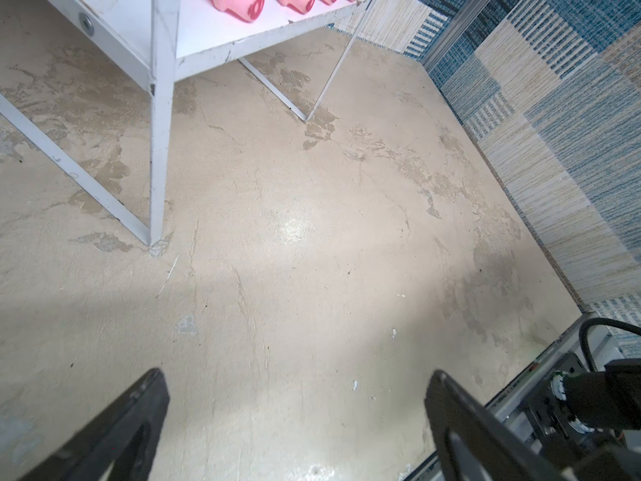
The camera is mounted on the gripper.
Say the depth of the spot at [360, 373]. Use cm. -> 28.4cm.
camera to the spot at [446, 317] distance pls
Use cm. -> The spot at [446, 317] sits about 38.5cm away.
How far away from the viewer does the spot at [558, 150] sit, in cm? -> About 64.1cm.
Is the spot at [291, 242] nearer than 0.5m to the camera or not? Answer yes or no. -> yes
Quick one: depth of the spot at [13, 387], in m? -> 0.157m.
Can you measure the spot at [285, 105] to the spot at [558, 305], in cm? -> Looks like 62.0cm.
